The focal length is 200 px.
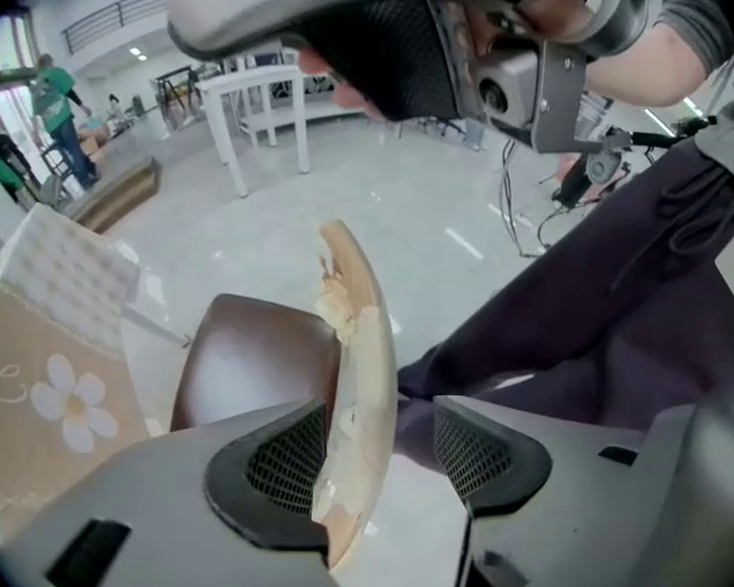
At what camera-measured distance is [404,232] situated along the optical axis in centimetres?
120.5

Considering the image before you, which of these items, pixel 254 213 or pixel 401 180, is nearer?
pixel 254 213

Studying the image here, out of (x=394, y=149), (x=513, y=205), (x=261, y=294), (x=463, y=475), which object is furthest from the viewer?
(x=394, y=149)

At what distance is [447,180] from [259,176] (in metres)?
1.579

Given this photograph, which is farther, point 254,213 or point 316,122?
point 316,122

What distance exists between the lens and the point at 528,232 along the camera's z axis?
1.391m

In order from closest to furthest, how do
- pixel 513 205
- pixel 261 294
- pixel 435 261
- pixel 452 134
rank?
pixel 261 294 → pixel 435 261 → pixel 513 205 → pixel 452 134

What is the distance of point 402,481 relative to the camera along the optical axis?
0.611 metres

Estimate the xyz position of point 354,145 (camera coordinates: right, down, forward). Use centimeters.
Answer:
(-13.8, -147.8, 178.6)

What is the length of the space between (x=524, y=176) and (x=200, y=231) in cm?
333.0

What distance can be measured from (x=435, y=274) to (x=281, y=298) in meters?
0.794

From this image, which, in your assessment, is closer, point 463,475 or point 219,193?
point 463,475

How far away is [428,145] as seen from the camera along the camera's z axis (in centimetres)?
201.6

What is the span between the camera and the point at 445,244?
3.897ft

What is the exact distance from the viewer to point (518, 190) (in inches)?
68.10

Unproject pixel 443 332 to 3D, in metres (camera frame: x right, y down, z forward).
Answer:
(0.355, 0.182, 0.903)

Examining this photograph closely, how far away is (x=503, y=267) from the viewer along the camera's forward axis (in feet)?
3.766

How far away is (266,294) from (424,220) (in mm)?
1049

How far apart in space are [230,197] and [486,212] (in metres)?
1.954

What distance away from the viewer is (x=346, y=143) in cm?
178.8

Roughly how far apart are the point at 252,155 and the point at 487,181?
90.28 inches

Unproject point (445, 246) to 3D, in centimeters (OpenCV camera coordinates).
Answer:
(48.1, -29.2, 118.4)

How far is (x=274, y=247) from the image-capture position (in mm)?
1070
